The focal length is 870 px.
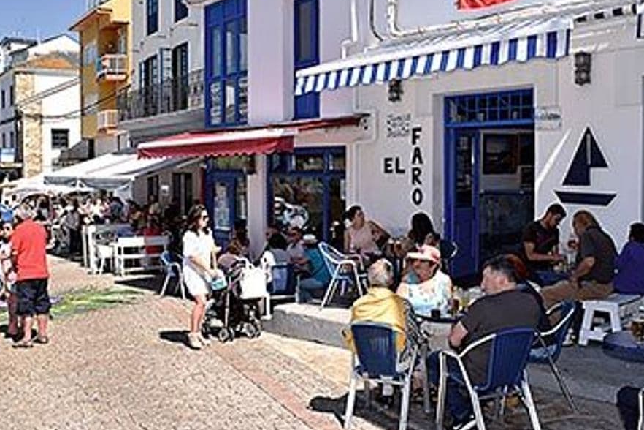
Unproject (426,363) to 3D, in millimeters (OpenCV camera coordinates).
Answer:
(923, 1304, 7720)

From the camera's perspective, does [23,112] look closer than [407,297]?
No

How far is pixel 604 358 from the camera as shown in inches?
354

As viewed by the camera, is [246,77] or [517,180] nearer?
[517,180]

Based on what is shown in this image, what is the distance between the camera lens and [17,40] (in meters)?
76.3

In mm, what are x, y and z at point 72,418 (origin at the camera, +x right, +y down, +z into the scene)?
(-2344, 1911, 8116)

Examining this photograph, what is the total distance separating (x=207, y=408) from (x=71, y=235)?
1998 centimetres

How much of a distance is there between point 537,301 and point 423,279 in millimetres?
1888

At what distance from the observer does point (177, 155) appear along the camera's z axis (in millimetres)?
17229

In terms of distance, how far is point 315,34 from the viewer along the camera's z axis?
54.2 ft

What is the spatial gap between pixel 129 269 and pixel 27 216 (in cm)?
977

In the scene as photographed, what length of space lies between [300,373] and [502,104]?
5.01 meters

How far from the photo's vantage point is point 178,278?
17.4 metres

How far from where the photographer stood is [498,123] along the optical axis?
12.3 metres

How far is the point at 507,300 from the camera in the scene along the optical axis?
6834 mm

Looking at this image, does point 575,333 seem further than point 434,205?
No

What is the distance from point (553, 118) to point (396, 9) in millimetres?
3832

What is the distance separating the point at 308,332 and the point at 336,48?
6019 millimetres

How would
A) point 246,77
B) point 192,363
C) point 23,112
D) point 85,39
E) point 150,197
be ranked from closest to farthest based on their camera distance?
point 192,363, point 246,77, point 150,197, point 85,39, point 23,112

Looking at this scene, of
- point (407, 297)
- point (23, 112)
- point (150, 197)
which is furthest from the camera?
point (23, 112)

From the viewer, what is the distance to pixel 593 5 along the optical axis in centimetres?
1019

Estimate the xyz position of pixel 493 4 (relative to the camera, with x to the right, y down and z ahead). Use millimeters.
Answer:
(2340, -2873, 11931)

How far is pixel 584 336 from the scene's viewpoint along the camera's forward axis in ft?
31.5
